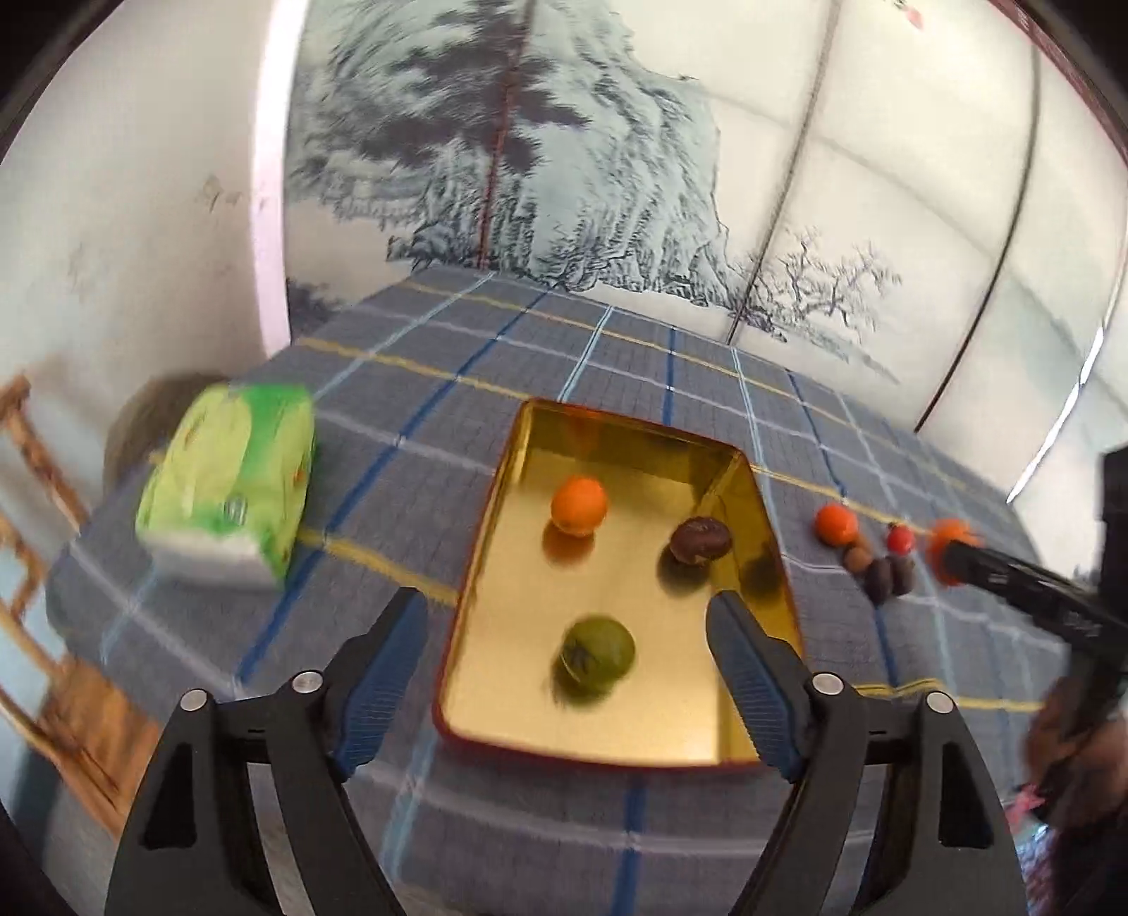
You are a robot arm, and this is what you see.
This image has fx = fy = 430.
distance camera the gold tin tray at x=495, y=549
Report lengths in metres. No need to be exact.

I'd say 0.26 m.

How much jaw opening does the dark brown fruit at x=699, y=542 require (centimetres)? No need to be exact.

Somewhere near 4 cm.

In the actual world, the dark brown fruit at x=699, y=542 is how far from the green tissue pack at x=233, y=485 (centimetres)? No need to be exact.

Roughly 28 cm in a straight line.

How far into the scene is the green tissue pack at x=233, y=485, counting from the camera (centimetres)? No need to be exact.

It's 19 cm away.

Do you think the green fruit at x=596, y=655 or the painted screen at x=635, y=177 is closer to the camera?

The green fruit, by the look of it.

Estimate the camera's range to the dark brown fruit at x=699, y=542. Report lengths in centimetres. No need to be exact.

The dark brown fruit at x=699, y=542 sits about 27 cm away.

